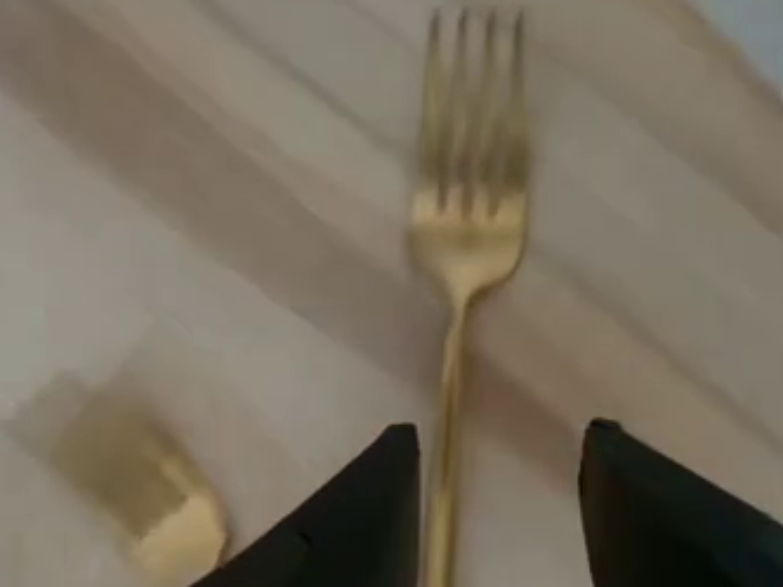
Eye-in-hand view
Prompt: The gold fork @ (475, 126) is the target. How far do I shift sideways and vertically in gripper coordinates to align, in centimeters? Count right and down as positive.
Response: -0.1, -3.5

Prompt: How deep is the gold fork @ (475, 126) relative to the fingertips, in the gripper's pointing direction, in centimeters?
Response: 8.8

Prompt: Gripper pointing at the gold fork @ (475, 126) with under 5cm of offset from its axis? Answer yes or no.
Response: yes

